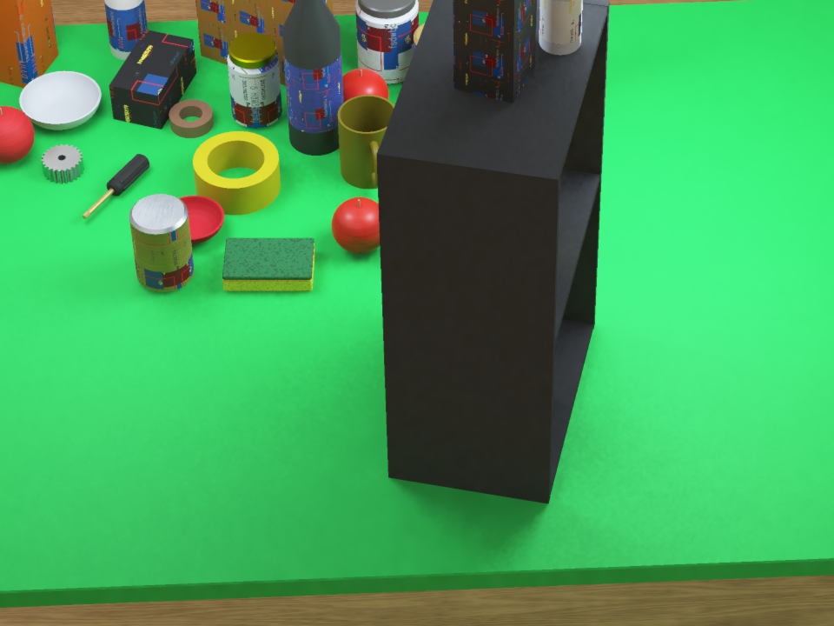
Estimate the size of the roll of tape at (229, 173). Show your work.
Actual size ≈ 11.0 cm
Edges: (195, 177), (279, 169)
Apparent size = √((279 − 195)² + (177 − 169)²) = 84 px
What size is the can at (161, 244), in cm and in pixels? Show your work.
Actual size ≈ 12.6 cm
Edges: (156, 194), (166, 291)
Apparent size = √((166 − 156)² + (291 − 194)²) = 98 px
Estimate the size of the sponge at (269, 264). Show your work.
Actual size ≈ 11.6 cm
Edges: (223, 264), (314, 264)
Apparent size = 314 − 223 = 91 px
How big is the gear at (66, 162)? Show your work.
Actual size ≈ 5.3 cm
Edges: (43, 167), (82, 160)
Apparent size = √((82 − 43)² + (167 − 160)²) = 40 px
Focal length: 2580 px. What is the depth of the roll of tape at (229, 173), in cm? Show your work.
Depth = focal length × actual size ÷ apparent size = 2580 × 11.0 ÷ 84 = 337.9 cm
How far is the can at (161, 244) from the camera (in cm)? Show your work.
Depth = focal length × actual size ÷ apparent size = 2580 × 12.6 ÷ 98 = 331.7 cm
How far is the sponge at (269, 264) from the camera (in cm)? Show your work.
Depth = focal length × actual size ÷ apparent size = 2580 × 11.6 ÷ 91 = 328.9 cm
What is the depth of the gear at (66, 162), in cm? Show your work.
Depth = focal length × actual size ÷ apparent size = 2580 × 5.3 ÷ 40 = 341.9 cm
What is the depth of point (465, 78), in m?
2.766
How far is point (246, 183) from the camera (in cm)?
337.4
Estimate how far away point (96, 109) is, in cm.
351.8
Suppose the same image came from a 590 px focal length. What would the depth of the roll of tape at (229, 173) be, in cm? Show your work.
Depth = focal length × actual size ÷ apparent size = 590 × 11.0 ÷ 84 = 77.3 cm
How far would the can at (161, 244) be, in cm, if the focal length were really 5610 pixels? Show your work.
Depth = focal length × actual size ÷ apparent size = 5610 × 12.6 ÷ 98 = 721.3 cm
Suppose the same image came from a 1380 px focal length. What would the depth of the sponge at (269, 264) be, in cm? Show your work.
Depth = focal length × actual size ÷ apparent size = 1380 × 11.6 ÷ 91 = 175.9 cm
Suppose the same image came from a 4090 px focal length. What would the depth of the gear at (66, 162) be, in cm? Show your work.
Depth = focal length × actual size ÷ apparent size = 4090 × 5.3 ÷ 40 = 541.9 cm
